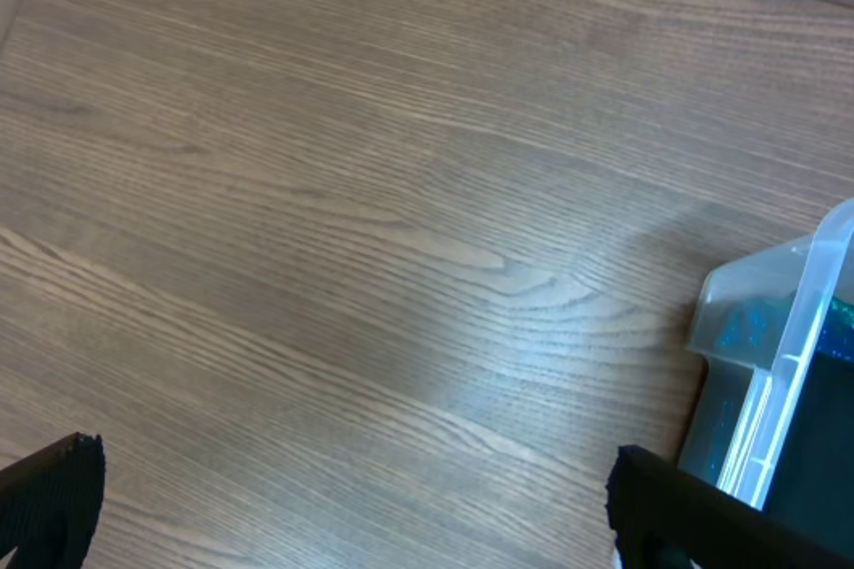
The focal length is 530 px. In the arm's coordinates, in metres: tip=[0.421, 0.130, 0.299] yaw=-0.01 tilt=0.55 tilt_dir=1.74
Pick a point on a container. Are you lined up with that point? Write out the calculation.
Container: pixel (767, 294)
Spot straight below the gripper: (397, 361)
Error right in the image ≈ 0.206 m
Error up in the image ≈ 0.045 m
Image right, in the arm's axes = (cos(yaw), sin(yaw)) = (cos(-0.01), sin(-0.01)) = (1.000, -0.010)
Image up, in the arm's axes = (-sin(yaw), cos(yaw)) = (0.010, 1.000)
Move = error right × image right + error up × image up = 0.206 × (1.000, -0.010) + 0.045 × (0.010, 1.000) = (0.206, 0.043) m
Target = tip + move = (0.421, 0.130) + (0.206, 0.043) = (0.627, 0.173) m
Length of the move = √(0.206² + 0.043²) = 0.210 m
Lined up (within 0.02 m)? 0.210 ≥ 0.02, so no
